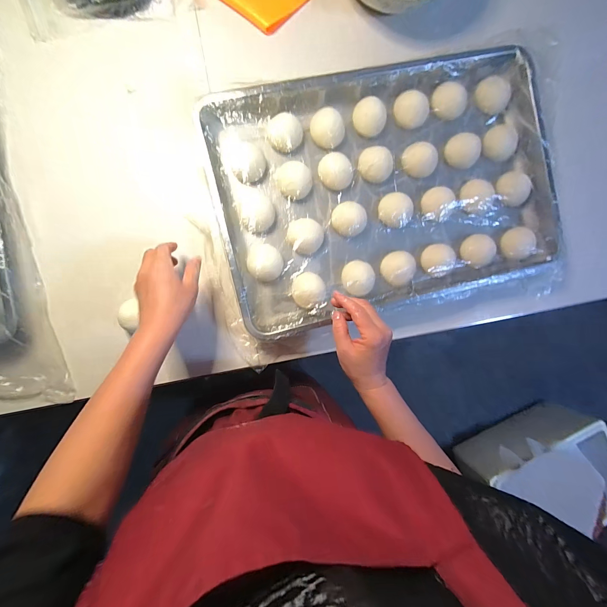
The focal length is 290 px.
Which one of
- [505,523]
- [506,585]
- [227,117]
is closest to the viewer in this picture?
[506,585]

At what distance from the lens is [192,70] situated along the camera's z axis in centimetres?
49.4

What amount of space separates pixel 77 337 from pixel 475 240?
28.45 inches

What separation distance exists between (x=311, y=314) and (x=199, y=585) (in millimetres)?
372

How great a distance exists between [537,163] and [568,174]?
0.694ft

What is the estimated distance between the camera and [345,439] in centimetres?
28.0

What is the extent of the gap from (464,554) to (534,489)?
1.629 m

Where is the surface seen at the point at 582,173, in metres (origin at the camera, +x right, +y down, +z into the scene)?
(0.594, -0.277, 0.623)

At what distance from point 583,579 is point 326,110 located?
1.970 ft

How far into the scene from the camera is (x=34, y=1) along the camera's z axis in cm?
46.6

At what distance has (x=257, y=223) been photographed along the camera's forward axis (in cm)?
48.2

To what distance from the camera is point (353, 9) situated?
526 mm

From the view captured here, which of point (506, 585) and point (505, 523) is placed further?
point (505, 523)

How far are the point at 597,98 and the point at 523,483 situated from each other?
1.499 meters

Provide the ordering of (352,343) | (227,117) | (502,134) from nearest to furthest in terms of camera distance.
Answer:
(352,343), (227,117), (502,134)

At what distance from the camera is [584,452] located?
4.334 feet

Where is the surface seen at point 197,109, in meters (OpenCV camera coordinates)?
(-0.164, -0.299, 0.451)

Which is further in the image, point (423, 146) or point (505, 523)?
point (423, 146)

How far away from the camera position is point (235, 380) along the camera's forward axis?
812mm

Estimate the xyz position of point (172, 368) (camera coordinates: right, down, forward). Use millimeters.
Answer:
(-225, 111, 502)

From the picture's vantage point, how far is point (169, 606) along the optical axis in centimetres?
14.8

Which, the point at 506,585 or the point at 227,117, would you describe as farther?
the point at 227,117

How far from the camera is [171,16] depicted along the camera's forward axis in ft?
1.609
